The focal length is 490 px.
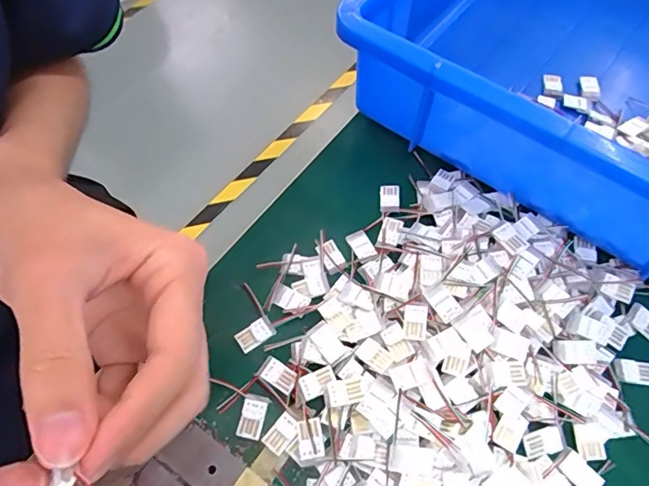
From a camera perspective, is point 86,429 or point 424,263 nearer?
point 86,429

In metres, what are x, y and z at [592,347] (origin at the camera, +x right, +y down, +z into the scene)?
(0.135, 0.053, 0.245)

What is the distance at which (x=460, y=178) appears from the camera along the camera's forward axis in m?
0.30

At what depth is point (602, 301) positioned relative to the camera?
0.853ft

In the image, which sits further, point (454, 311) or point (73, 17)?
point (73, 17)

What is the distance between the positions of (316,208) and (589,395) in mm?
176

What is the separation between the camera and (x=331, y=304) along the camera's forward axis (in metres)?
0.26

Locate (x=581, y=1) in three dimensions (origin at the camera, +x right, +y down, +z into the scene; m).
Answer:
(0.208, -0.196, 0.394)

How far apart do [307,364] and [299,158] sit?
43.63 inches

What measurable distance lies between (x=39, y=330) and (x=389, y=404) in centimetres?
14.9

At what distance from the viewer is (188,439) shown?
22.3cm

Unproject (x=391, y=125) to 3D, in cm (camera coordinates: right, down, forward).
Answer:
(4.4, -7.6, 31.5)

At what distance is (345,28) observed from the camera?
26.7cm

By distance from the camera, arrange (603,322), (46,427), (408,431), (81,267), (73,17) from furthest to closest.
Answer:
(73,17) > (603,322) > (408,431) > (81,267) > (46,427)

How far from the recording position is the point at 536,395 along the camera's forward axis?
0.23 m

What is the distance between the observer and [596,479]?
0.729 ft

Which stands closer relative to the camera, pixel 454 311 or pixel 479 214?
pixel 454 311

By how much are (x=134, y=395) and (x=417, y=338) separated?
13.9 cm

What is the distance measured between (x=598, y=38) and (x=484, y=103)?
8.31 inches

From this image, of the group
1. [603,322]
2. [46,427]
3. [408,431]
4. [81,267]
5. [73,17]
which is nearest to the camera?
[46,427]

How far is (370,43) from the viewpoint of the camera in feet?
0.86

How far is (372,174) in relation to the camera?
0.31 m

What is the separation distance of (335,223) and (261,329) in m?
0.08
